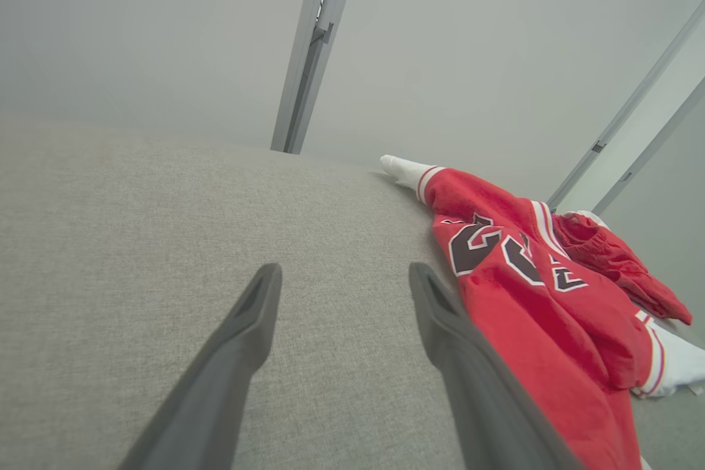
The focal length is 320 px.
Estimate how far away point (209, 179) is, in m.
0.27
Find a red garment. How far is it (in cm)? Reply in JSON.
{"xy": [551, 314], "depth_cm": 22.0}
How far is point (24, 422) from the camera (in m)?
0.11
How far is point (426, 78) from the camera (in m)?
0.69
